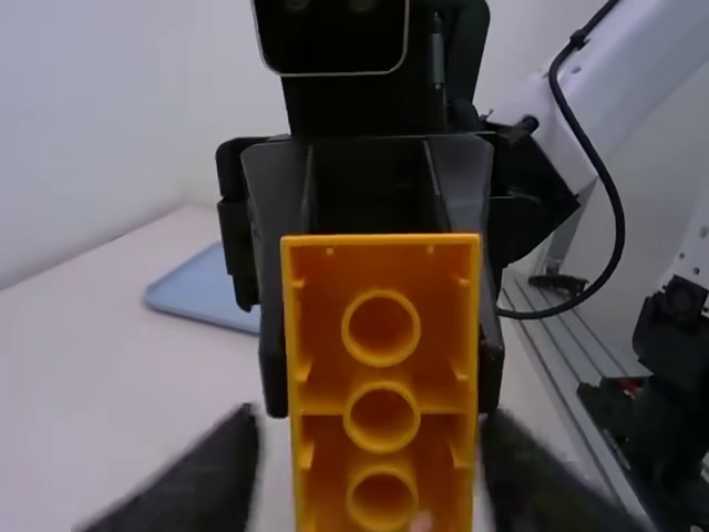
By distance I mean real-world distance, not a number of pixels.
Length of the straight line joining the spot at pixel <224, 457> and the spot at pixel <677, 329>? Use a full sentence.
A string stretched from the spot at pixel <224, 457> to the spot at pixel <677, 329> would measure 38.4 cm.

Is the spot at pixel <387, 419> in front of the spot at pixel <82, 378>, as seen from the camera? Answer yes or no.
yes

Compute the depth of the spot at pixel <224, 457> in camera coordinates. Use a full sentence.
The distance between the lens and the spot at pixel <224, 457> is 8.2 cm.

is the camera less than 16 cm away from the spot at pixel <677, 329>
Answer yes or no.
no

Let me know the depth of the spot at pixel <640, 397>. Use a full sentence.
The depth of the spot at pixel <640, 397> is 39.5 cm.

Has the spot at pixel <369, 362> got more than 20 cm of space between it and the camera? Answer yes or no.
no

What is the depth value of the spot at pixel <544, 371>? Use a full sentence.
From the lens, the spot at pixel <544, 371> is about 57.8 cm away.

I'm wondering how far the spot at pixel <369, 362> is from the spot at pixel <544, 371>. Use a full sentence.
distance from the spot at pixel <544, 371> to the spot at pixel <369, 362> is roughly 56.6 cm

